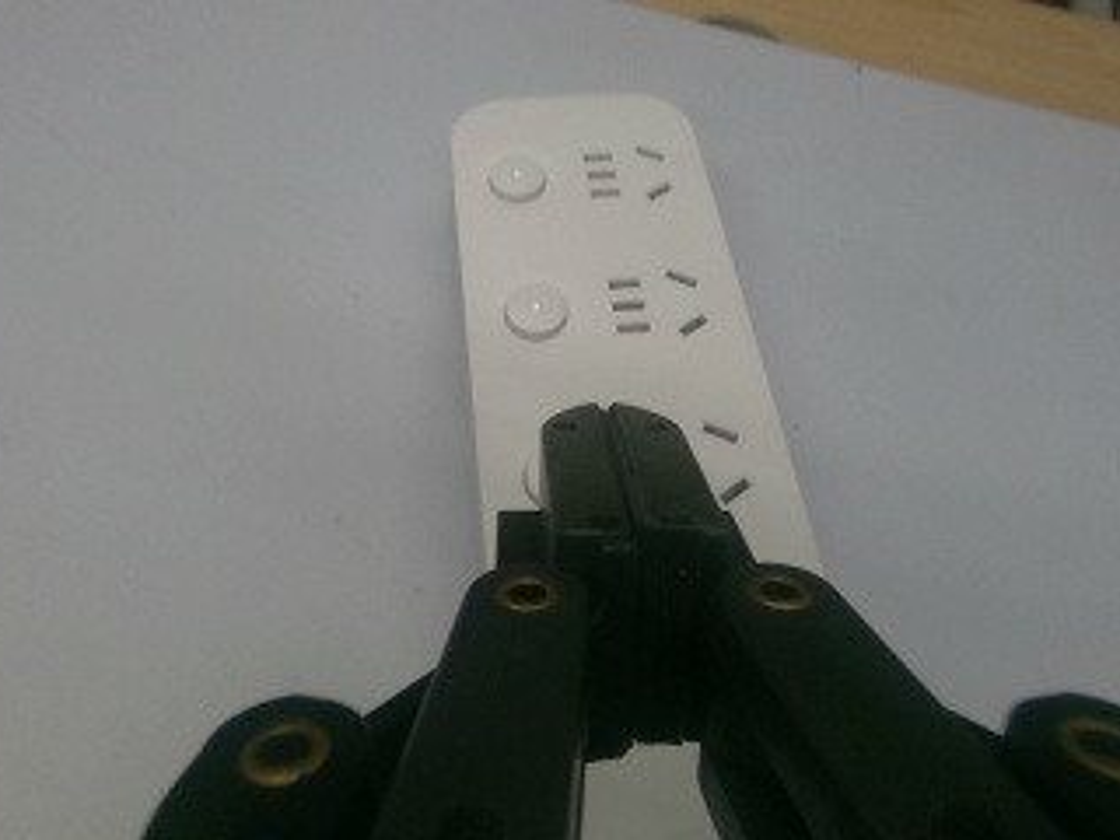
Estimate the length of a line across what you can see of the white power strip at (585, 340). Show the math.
Physical size: about 6.8 cm
Edges: (470, 350), (749, 326)
Apparent size = sqrt((749 - 470)^2 + (350 - 326)^2) = 280 px
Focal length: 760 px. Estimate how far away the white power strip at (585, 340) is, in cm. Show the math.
Distance = focal length * physical size / apparent size = 760 * 6.8 / 280 = 18.5 cm
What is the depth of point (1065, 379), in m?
0.217
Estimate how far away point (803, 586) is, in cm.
7.0
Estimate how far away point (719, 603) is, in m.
0.069
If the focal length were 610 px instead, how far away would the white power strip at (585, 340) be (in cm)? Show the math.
Distance = focal length * physical size / apparent size = 610 * 6.8 / 280 = 14.8 cm
